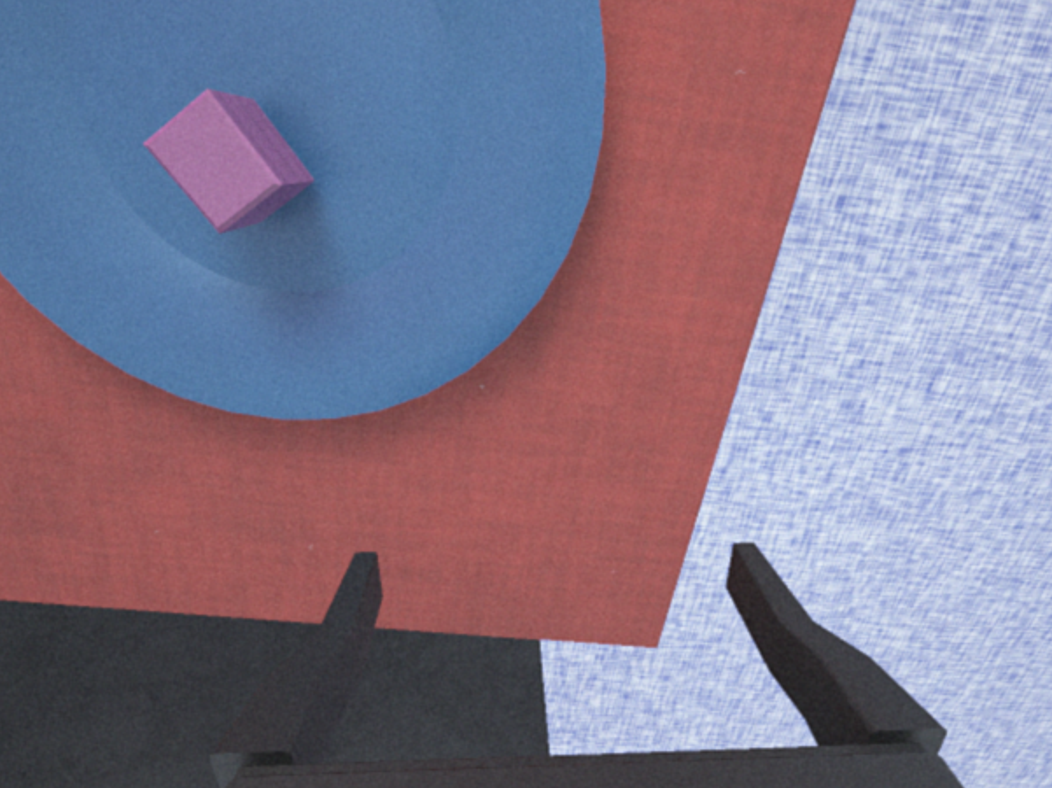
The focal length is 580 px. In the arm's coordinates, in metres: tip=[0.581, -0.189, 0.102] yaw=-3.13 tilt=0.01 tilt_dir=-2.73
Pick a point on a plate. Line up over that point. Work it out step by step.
Plate: at (345, 267)
Going straight down, the gripper lands at: (539, 451)
Gap right in the image ≈ -0.065 m
Gap up in the image ≈ 0.073 m
Image right, in the arm's axes = (cos(yaw), sin(yaw)) = (cos(-3.13), sin(-3.13)) = (-1.000, -0.012)
Image up, in the arm's axes = (-sin(yaw), cos(yaw)) = (0.012, -1.000)
Move = gap right * image right + gap up * image up = -0.065 * (-1.000, -0.012) + 0.073 * (0.012, -1.000) = (0.066, -0.072) m
New position = tip + move = (0.581, -0.189) + (0.066, -0.072) = (0.647, -0.261) m
Length of the move = sqrt(0.066^2 + (-0.072)^2) = 0.098 m
Lined up to begin with (within 0.02 m)? 0.098 >= 0.02, so no
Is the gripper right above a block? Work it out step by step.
Block: at (228, 160)
Going straight down, the gripper lands at: (539, 451)
Gap right in the image ≈ -0.083 m
Gap up in the image ≈ 0.105 m
Image right, in the arm's axes = (cos(yaw), sin(yaw)) = (cos(-3.13), sin(-3.13)) = (-1.000, -0.012)
Image up, in the arm's axes = (-sin(yaw), cos(yaw)) = (0.012, -1.000)
Move = gap right * image right + gap up * image up = -0.083 * (-1.000, -0.012) + 0.105 * (0.012, -1.000) = (0.084, -0.104) m
New position = tip + move = (0.581, -0.189) + (0.084, -0.104) = (0.665, -0.293) m
Length of the move = sqrt(0.084^2 + (-0.104)^2) = 0.134 m
Lined up (within 0.02 m)? 0.134 >= 0.02, so no
